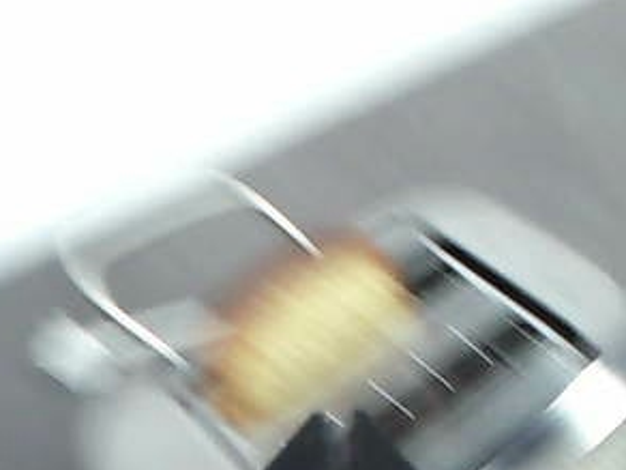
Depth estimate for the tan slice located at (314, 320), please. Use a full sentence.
The range from the camera to the tan slice located at (314, 320) is 43.4 cm.
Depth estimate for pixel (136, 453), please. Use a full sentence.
The range from the camera to pixel (136, 453) is 41.9 cm.
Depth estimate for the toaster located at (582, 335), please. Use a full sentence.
The range from the camera to the toaster located at (582, 335) is 44.3 cm.
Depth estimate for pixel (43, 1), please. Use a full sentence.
The range from the camera to pixel (43, 1) is 73.2 cm.
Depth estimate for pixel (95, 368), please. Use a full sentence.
The range from the camera to pixel (95, 368) is 70.2 cm.
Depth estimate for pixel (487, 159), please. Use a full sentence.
The range from the camera to pixel (487, 159) is 86.8 cm.
